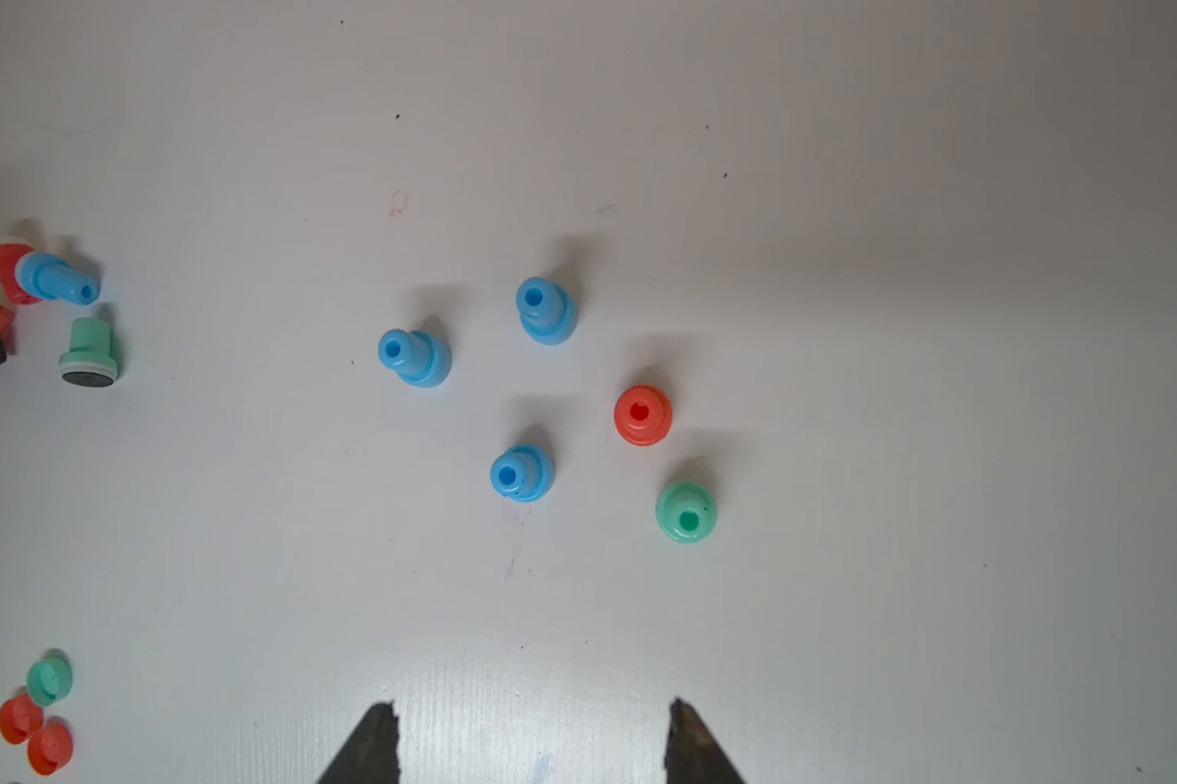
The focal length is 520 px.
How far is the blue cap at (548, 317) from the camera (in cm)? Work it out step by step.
True size ~ 3.3 cm
Edge pixels: (538, 277), (555, 344)
Apparent size = sqrt((555 - 538)**2 + (344 - 277)**2) = 69 px
Distance from the camera = focal length * true size / apparent size = 520 * 3.3 / 69 = 24.9 cm
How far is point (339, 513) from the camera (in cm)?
28.4
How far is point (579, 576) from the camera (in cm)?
25.7
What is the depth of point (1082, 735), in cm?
21.2
